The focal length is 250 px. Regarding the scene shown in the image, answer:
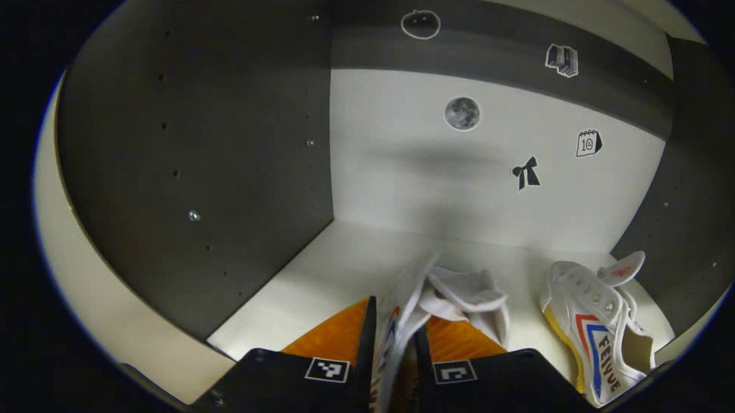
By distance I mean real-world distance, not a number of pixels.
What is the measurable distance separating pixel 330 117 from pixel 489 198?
0.233 meters

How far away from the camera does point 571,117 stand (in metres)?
0.181

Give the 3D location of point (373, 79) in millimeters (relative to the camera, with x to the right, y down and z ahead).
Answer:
(2, -157, 233)

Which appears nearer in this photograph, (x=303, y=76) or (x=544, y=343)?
(x=544, y=343)

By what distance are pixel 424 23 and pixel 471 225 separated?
29.6 cm

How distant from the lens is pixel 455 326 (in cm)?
10.1

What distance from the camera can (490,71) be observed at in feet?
0.617

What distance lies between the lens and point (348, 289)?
0.224 m

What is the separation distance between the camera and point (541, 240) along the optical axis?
0.295m

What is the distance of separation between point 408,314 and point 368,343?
0.030m

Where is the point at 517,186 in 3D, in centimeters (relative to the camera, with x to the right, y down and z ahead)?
(18.5, -2.8, 25.8)

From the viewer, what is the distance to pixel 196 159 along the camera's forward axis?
11.5 centimetres

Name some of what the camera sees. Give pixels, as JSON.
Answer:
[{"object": "white canvas shoe", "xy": [463, 294]}]

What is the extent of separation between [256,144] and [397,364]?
0.598 ft

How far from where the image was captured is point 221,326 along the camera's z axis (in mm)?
150

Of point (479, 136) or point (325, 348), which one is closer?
point (325, 348)

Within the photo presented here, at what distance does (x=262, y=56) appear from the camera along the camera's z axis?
0.431 feet

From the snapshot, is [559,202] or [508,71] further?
[559,202]
